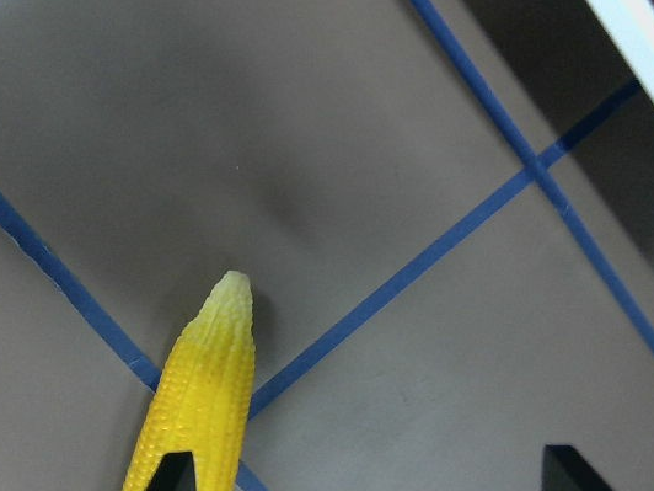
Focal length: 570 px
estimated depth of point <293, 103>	30.2 cm
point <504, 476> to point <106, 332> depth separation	5.4 cm
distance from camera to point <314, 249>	30.8 cm
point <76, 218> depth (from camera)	28.0 cm
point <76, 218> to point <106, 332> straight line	5.9 cm
